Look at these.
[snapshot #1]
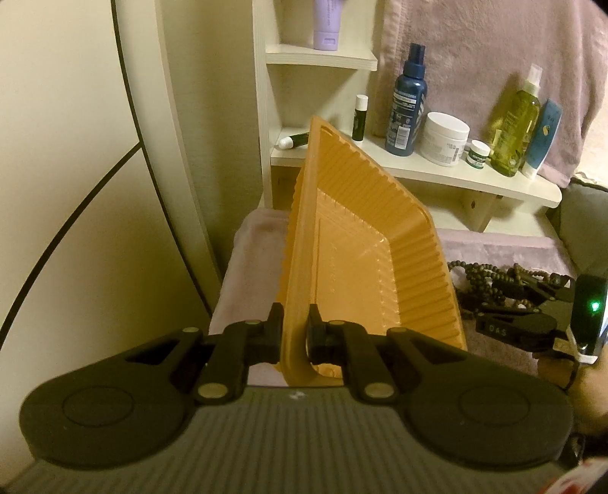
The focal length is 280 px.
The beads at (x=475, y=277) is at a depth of 12.0 inches.
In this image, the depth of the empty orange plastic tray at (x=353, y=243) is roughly 12.6 inches.
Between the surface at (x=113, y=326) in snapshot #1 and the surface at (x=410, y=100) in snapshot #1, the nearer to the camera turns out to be the surface at (x=410, y=100) in snapshot #1.
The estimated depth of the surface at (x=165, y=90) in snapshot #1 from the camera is 12.9 inches.
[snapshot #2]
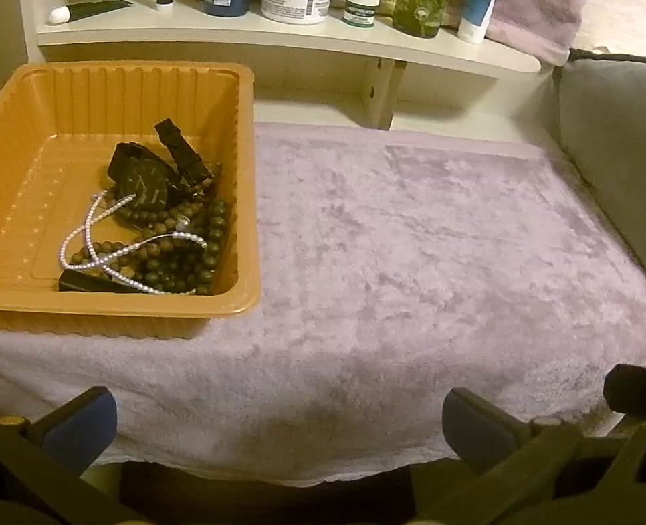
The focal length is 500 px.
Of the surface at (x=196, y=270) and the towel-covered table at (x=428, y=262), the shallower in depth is the surface at (x=196, y=270).
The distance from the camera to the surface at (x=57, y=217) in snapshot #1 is 9.2 inches.
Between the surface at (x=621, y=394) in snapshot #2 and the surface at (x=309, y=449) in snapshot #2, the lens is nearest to the surface at (x=621, y=394) in snapshot #2.
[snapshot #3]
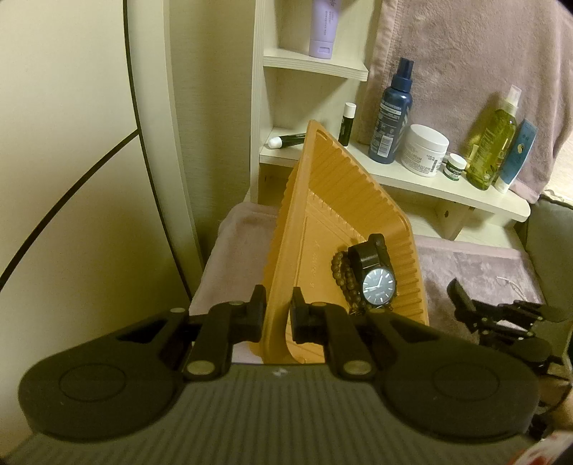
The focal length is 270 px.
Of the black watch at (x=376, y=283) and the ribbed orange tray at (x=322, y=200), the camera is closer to the black watch.
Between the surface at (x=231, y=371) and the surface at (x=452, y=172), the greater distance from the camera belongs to the surface at (x=452, y=172).
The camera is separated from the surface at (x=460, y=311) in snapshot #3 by 10.2 inches.
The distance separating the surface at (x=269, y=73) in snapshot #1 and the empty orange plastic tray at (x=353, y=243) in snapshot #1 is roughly 8.6 inches.
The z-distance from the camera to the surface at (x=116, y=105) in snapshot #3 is 12.1 inches.
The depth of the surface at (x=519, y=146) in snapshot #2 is 20.3 inches.
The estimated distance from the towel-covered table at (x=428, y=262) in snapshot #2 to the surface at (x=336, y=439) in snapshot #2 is 5.7 inches.
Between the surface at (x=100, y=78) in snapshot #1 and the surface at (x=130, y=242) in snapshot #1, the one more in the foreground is the surface at (x=100, y=78) in snapshot #1.
